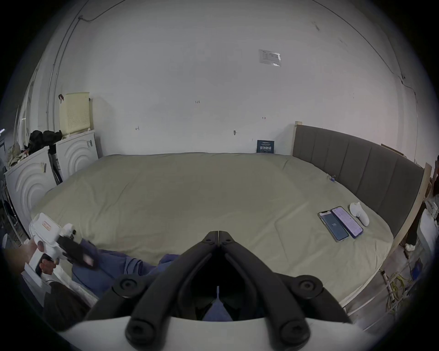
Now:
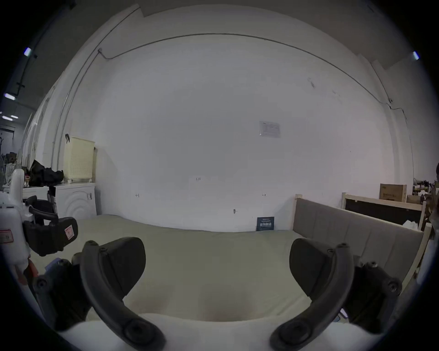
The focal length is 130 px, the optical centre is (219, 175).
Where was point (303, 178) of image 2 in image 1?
[304, 107]
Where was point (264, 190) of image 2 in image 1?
[264, 112]
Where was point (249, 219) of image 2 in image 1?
[249, 141]
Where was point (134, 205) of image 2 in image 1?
[135, 138]
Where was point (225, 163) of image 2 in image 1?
[224, 85]
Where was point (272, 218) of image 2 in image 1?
[272, 142]
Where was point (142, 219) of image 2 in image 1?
[143, 151]
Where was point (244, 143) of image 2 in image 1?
[244, 67]
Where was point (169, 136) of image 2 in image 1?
[166, 66]
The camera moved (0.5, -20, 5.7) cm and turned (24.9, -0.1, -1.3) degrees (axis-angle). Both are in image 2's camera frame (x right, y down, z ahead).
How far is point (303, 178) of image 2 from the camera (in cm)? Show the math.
In image 1: (304, 107)
Lens distortion: too large to triangulate
Estimated depth ~ 113.9 cm
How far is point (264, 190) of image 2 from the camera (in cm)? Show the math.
In image 1: (264, 112)
Lens distortion: too large to triangulate
Estimated depth ~ 114.4 cm
